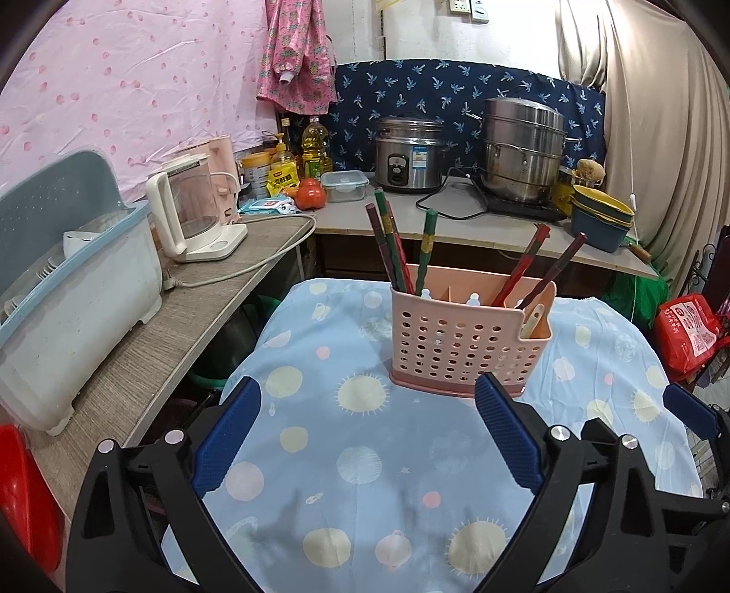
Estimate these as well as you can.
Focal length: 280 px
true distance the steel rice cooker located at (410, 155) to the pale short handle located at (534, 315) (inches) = 27.7
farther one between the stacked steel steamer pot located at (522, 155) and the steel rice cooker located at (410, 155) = steel rice cooker
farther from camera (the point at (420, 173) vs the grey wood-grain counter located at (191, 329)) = point at (420, 173)
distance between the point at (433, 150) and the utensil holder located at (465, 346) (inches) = 30.2
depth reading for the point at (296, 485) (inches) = 9.6
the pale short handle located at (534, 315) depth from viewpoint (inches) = 11.8
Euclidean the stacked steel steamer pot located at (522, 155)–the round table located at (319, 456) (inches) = 33.6
